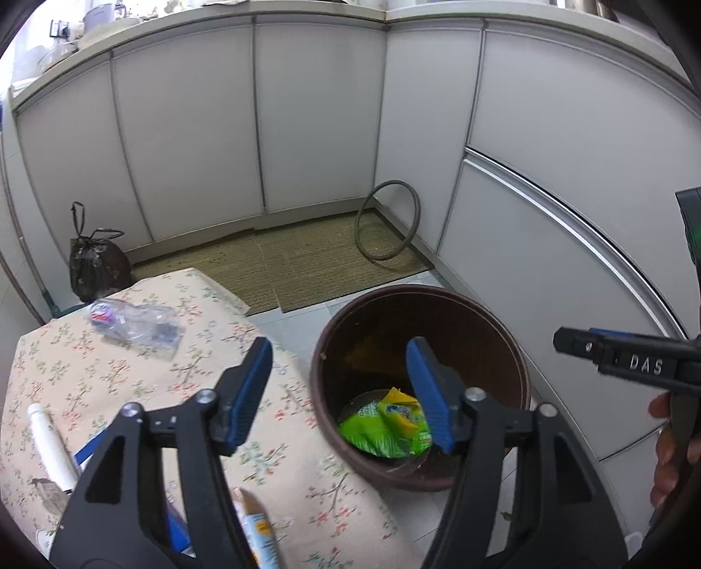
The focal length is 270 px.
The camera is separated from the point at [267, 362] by 10.2cm.
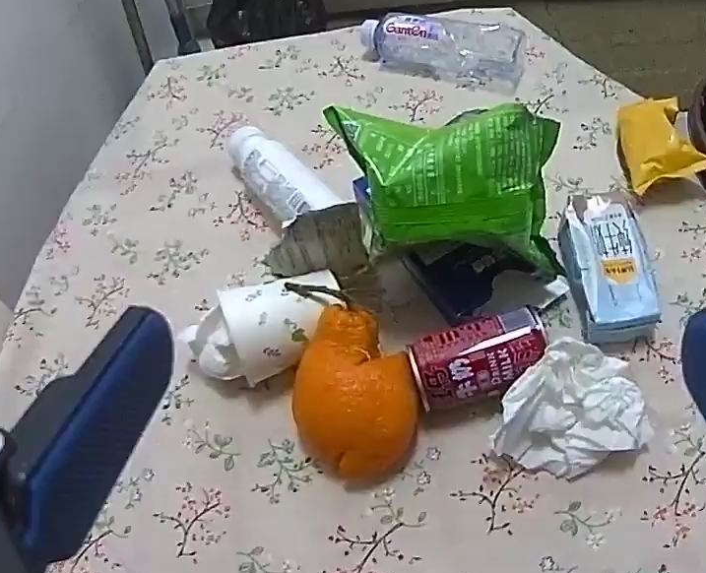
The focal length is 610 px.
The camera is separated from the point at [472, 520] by 35.5cm.
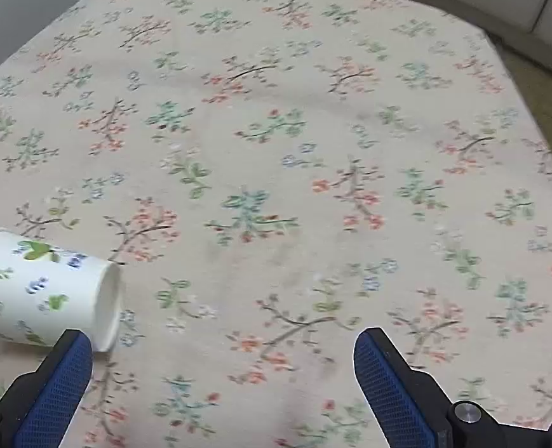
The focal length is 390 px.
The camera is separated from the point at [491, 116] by 31.0cm.
